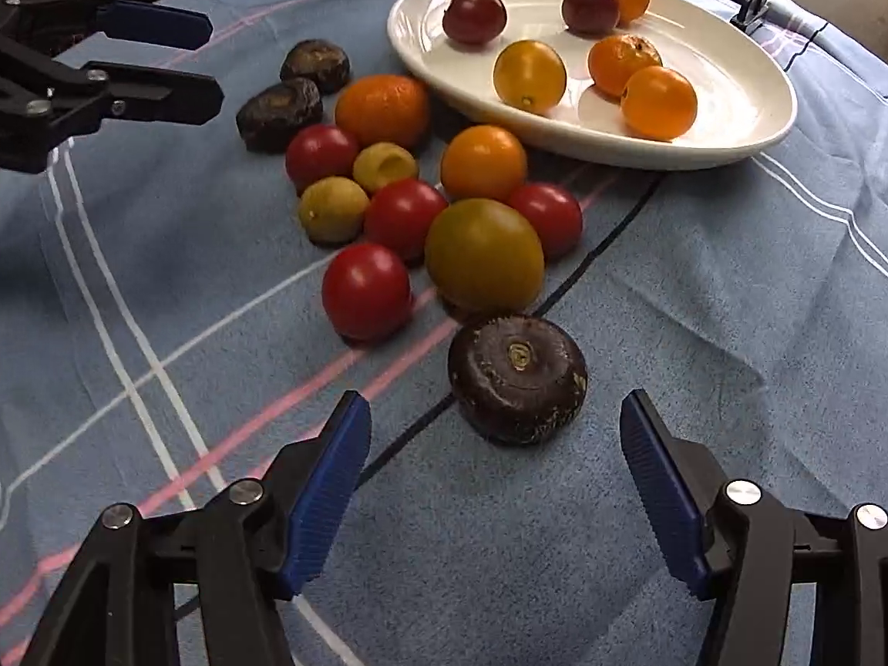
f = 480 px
If you number the objects in this photo along a horizontal line so that the tomato at pixel (368,293) gets a smaller number than the dark brown round fruit at pixel (517,373), do you start counting from the left or right? Answer: left
In a mirrored copy of the camera image, which side of the dark brown round fruit at pixel (517,373) would the orange at pixel (380,109) appear on: right or left? Answer: right
Using the usual image convention with the origin at the top-left corner, which has a greater row index: the tomato at pixel (368,293) or the orange at pixel (380,109)? Answer: the tomato
If the photo is rotated 90 degrees clockwise, which ends up farther right: the orange at pixel (380,109) or the dark brown round fruit at pixel (517,373)? Answer: the orange
